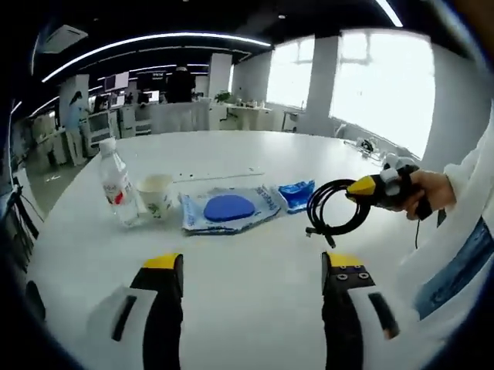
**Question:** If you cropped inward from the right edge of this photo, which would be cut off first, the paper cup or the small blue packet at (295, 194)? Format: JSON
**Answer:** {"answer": "the small blue packet"}

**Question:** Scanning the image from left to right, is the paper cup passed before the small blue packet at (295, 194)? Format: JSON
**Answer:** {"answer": "yes"}

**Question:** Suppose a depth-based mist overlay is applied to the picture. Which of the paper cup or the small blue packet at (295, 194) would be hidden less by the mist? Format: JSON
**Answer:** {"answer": "the paper cup"}

